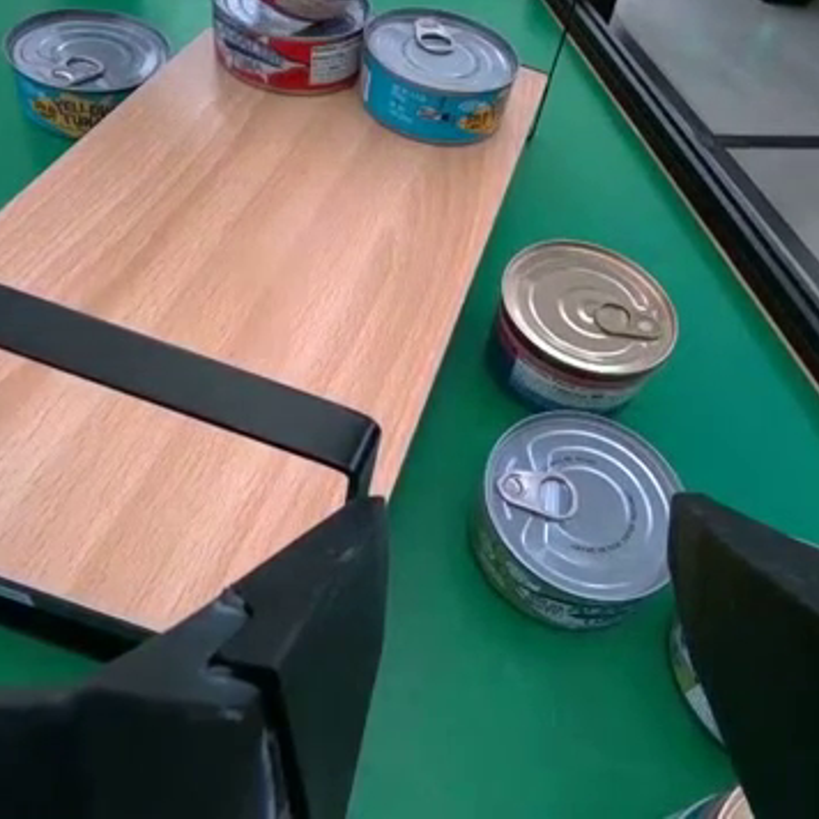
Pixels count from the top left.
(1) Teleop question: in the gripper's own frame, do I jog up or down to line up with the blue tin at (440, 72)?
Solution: up
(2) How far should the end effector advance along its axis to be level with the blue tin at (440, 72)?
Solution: ~33.3 centimetres
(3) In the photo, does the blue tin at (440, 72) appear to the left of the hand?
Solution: yes
